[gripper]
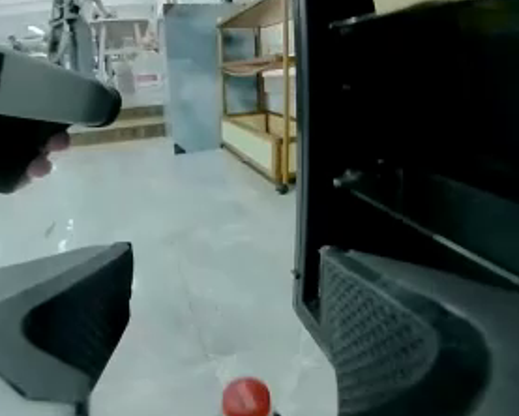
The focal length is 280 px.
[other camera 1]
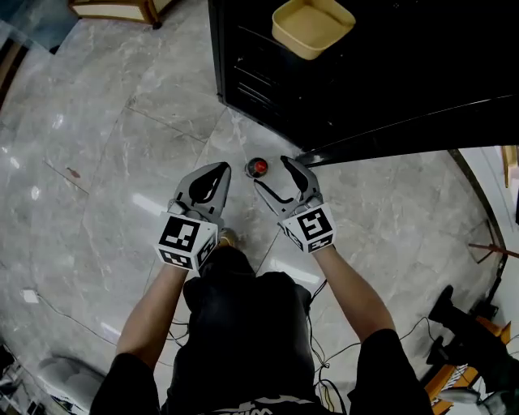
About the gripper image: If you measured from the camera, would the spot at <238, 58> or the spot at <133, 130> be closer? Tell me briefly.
Looks like the spot at <238, 58>.
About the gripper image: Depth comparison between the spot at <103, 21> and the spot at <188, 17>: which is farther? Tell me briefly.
The spot at <103, 21> is deeper.
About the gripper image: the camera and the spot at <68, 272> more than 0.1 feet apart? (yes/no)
Yes
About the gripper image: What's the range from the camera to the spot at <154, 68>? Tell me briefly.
It's 7 feet away.
